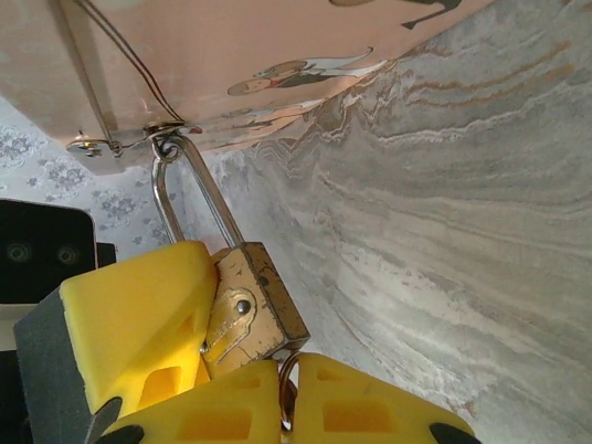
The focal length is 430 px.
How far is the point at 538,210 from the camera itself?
7.9 cm

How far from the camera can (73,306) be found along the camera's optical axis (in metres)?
0.100

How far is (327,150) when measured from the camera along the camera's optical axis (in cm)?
15.5

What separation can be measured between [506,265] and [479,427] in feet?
0.150

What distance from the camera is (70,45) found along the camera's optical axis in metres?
0.062

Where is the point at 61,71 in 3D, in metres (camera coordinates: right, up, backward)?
(-0.039, 0.025, -0.069)

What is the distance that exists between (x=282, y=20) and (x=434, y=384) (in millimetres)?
103

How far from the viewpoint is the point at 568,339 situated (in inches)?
3.11

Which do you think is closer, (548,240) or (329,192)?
(548,240)

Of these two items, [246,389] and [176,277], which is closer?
[246,389]

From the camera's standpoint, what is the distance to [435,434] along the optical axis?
0.062 meters

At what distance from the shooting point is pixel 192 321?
99mm

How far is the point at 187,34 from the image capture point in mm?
68

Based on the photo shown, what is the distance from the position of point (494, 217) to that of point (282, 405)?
0.056m

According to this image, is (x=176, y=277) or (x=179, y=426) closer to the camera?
(x=179, y=426)

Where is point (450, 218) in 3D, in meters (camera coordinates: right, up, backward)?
(0.036, 0.001, -0.102)

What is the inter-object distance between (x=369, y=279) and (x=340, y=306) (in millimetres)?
32

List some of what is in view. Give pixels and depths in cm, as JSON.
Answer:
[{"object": "key", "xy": [286, 376], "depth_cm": 8.2}, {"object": "small brass padlock", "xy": [254, 302], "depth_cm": 9.5}]
